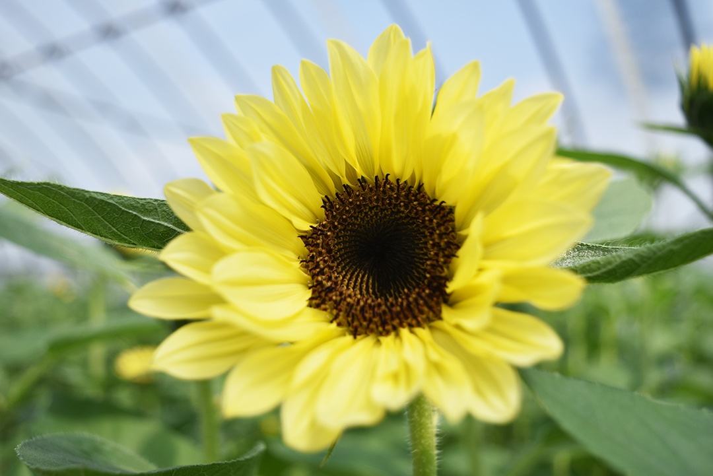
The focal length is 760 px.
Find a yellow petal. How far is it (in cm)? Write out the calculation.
Location: (395, 110)
Edges: (394, 176), (400, 41)
Size in the image = √((400 − 394)² + (176 − 41)²) = 135 px
Physical size ≈ 4.0 cm
Depth = focal length × physical size / size in the image = 760 × 4.0 / 135 = 22.5 cm
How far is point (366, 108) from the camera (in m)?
0.227
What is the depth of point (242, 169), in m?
0.220
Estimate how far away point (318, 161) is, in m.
0.236
